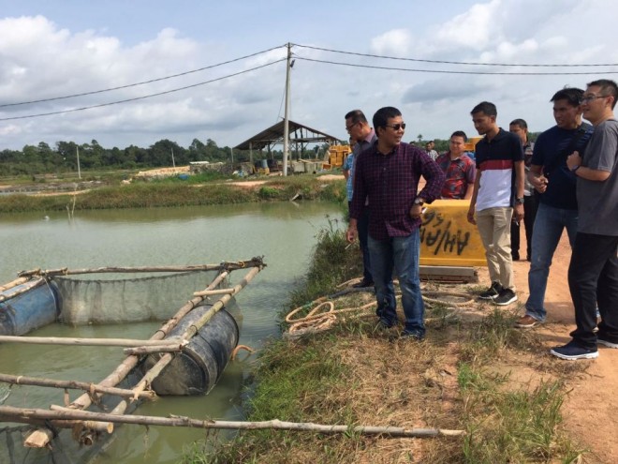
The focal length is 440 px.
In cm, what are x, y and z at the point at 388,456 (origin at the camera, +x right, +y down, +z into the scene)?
(41, 115, 228)

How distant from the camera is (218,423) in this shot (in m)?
2.50

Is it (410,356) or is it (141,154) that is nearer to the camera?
(410,356)

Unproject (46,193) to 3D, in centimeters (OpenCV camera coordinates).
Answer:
(-1439, -210, 2438)

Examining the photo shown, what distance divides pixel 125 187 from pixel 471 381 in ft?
72.5

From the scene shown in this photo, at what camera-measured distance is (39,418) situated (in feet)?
8.64

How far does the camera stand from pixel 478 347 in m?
3.22

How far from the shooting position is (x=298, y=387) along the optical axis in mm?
3154

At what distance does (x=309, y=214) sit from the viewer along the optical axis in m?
15.9

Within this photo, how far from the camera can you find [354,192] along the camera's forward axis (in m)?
3.53

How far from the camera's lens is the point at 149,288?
19.1 feet

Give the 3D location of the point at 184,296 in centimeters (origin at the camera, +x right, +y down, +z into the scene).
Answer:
(-160, 83, 573)

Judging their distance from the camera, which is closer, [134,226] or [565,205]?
[565,205]

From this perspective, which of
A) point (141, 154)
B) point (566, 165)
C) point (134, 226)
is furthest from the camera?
point (141, 154)

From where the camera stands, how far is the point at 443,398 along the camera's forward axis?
2.73 meters

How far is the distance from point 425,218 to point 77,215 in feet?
60.5

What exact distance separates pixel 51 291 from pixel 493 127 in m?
5.69

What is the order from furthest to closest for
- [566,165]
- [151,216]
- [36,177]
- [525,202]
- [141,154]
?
1. [141,154]
2. [36,177]
3. [151,216]
4. [525,202]
5. [566,165]

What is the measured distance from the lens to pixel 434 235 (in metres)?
4.91

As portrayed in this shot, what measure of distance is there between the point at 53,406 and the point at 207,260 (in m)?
6.26

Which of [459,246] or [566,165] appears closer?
[566,165]

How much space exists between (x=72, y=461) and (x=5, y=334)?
314cm

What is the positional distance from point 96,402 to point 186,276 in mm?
2860
